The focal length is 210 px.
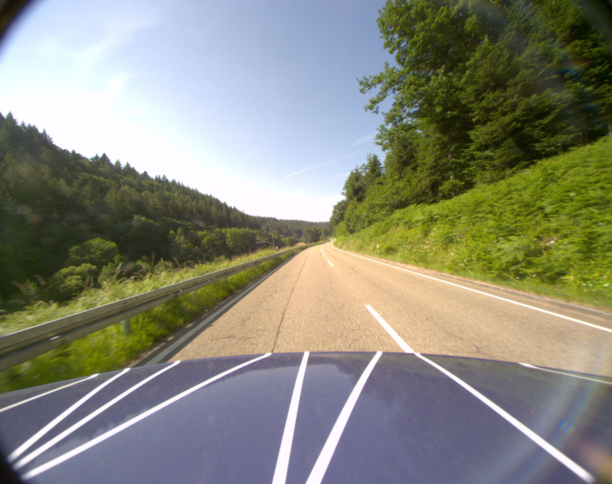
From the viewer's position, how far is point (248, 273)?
32.1ft

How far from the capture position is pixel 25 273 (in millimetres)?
73826

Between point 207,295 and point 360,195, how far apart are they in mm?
53561

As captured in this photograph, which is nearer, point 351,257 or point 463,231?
point 463,231

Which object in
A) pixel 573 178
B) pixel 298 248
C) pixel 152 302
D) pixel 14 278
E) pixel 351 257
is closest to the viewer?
pixel 152 302

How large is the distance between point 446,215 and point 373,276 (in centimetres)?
583

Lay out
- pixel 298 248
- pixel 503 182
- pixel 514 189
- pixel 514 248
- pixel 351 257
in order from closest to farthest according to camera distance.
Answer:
1. pixel 514 248
2. pixel 514 189
3. pixel 503 182
4. pixel 351 257
5. pixel 298 248

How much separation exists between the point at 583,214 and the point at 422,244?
22.7 ft

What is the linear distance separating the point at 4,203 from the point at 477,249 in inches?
5314

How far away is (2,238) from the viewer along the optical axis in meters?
76.6

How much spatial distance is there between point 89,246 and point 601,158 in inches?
4577

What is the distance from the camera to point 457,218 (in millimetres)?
10912

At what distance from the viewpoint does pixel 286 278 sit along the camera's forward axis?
33.1ft

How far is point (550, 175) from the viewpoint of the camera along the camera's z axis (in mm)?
7831

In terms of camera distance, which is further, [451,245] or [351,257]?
[351,257]

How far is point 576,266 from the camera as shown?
17.0 ft

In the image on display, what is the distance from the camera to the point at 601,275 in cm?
475

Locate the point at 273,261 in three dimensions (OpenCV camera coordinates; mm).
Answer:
(-2413, 1226, 15284)

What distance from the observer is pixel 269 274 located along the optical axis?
38.0ft

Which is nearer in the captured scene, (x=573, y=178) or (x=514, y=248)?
(x=514, y=248)

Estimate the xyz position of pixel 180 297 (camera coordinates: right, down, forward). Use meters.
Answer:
(-2.84, 1.18, 4.82)

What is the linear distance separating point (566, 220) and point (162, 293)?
11042 millimetres

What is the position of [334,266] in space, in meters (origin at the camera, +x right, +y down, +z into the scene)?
(1.71, 1.40, 13.36)
